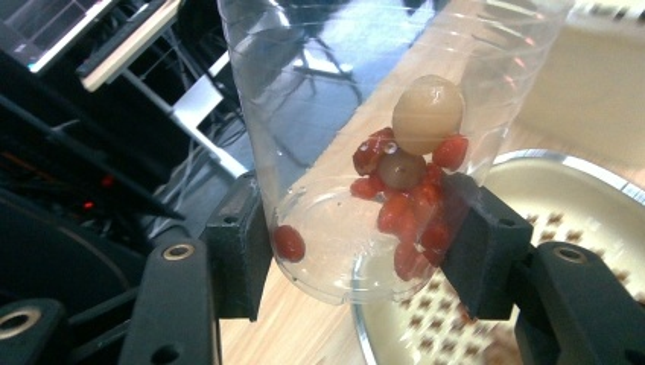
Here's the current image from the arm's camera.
What's the distance to the pale round fruit from the camera position? In cm, please. Leave out the unit.
6.2
What's the distance to the cup from the camera position? In cm, please. Leave out the unit.
6.8
If you stretched a string from the cup at x=365, y=152 straight to the pale round fruit at x=428, y=114, how long would it be? In cm, please. Leave out the unit.
1.4
Give me the width of the pale round fruit, please. In cm, please. Leave out the unit.
1.5
